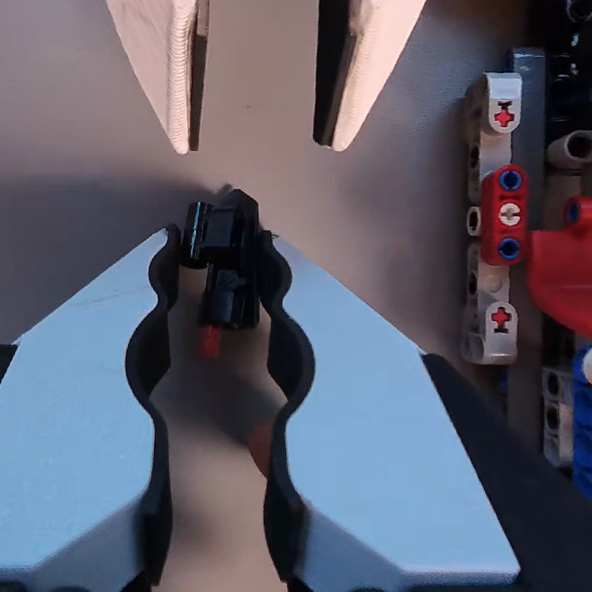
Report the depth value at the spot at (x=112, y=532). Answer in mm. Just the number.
65
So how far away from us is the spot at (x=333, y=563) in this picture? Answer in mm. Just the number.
72
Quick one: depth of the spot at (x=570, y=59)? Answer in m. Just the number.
0.151
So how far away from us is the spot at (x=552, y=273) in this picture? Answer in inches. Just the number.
5.5
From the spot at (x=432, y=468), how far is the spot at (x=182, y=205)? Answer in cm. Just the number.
10.2
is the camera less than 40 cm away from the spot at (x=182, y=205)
yes
